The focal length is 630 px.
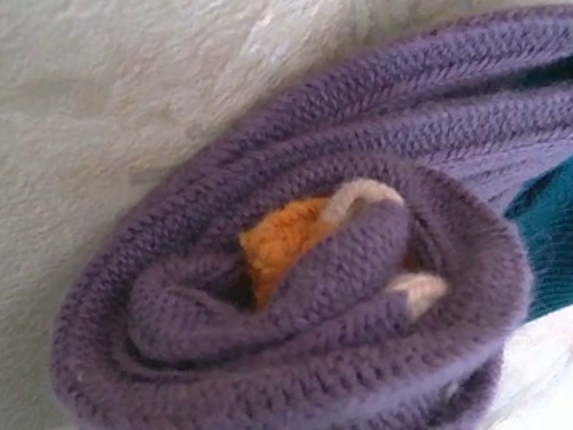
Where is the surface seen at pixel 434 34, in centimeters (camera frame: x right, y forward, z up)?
(2.0, 8.6, 2.4)

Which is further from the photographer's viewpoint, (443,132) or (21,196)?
(443,132)

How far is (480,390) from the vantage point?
0.237ft

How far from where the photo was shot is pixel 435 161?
0.298ft

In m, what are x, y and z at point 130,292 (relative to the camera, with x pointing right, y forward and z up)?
(-0.019, 0.076, -0.010)

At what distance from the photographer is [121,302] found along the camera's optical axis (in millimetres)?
76

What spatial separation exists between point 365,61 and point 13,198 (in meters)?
0.047

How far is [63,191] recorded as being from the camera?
7.1cm

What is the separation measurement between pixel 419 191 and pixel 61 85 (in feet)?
0.144

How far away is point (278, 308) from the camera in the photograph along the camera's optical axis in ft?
0.222

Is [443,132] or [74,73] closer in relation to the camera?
[74,73]

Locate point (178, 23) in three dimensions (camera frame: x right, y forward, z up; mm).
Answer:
(-12, 71, 21)

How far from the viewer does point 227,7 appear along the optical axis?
7.3 centimetres

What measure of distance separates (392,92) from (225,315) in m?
0.040

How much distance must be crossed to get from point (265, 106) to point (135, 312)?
1.24 inches

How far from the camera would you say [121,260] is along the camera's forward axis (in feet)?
0.251

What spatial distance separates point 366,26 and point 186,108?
2.9cm

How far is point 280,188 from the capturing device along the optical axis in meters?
0.079

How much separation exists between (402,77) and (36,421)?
0.229 feet

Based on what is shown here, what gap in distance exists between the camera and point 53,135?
6.8cm
